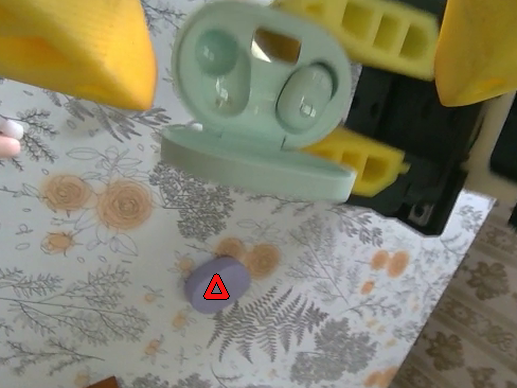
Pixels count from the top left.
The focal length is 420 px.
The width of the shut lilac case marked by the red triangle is 0.059 metres.
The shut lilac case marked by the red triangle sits 0.371 metres from the camera.
